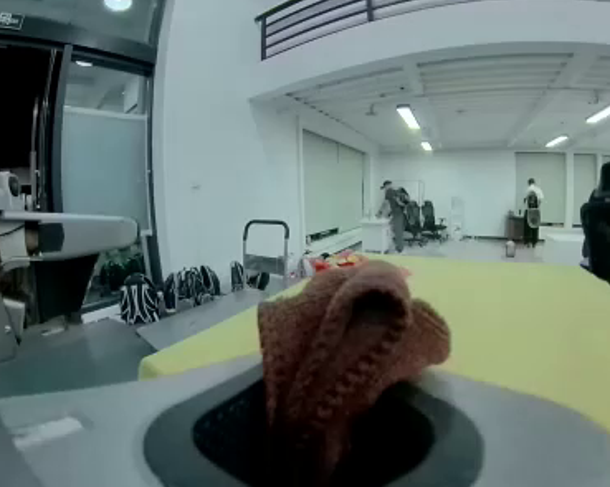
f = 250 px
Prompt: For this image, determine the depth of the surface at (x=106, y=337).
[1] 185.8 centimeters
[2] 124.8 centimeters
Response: [1] 185.8 centimeters

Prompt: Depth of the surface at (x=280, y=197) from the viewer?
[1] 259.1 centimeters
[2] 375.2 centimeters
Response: [2] 375.2 centimeters

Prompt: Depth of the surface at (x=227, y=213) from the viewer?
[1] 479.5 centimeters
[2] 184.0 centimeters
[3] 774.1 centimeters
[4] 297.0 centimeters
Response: [4] 297.0 centimeters

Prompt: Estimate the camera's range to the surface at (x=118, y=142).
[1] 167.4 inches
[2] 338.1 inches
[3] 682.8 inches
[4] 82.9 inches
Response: [4] 82.9 inches

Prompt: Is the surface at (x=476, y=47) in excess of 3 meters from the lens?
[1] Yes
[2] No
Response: [2] No

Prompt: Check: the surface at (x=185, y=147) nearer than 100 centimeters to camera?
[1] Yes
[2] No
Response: [2] No

